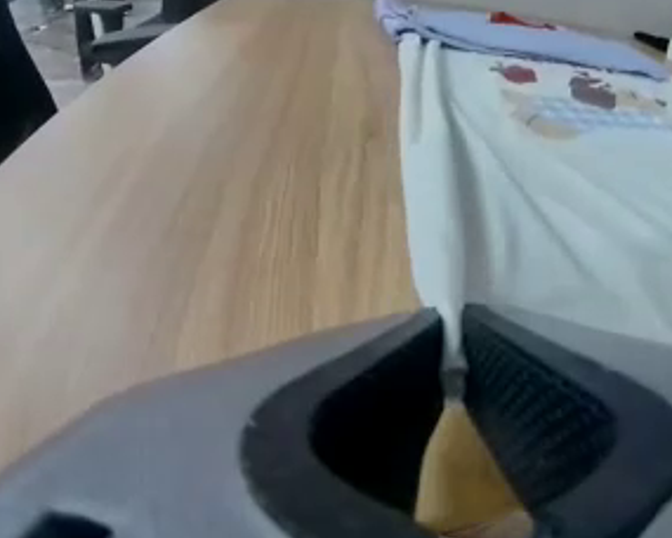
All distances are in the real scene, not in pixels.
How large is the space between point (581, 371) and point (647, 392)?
1.4 cm

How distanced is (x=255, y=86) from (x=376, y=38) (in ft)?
0.636

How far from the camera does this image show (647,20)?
0.532m

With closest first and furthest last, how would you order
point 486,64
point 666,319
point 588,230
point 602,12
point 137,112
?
point 666,319, point 588,230, point 137,112, point 486,64, point 602,12

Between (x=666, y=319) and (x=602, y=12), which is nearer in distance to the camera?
(x=666, y=319)

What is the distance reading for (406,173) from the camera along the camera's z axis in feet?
0.654

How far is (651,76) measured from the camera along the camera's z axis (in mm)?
323

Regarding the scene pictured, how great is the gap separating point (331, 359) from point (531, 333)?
0.049 meters

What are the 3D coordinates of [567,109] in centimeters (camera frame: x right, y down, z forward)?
(20.5, -13.3, 25.1)

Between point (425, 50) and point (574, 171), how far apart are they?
0.772ft

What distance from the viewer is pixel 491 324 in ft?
0.305

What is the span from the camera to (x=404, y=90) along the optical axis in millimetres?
264

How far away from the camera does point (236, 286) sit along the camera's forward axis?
0.505 ft

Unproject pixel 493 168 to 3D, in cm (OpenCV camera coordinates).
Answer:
(9.5, -5.7, 19.6)

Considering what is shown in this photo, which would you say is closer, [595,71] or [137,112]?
[137,112]

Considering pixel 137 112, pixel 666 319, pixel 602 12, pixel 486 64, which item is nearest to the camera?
pixel 666 319

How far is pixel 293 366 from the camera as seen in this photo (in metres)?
0.088

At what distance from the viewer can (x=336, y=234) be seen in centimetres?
17.1

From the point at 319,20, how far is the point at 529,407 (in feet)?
1.648

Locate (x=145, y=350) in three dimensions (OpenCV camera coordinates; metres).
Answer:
(-0.069, 0.032, 0.136)

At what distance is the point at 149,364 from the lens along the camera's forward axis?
0.132 meters

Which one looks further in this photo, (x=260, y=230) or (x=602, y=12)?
(x=602, y=12)

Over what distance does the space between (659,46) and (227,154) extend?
1.006 meters
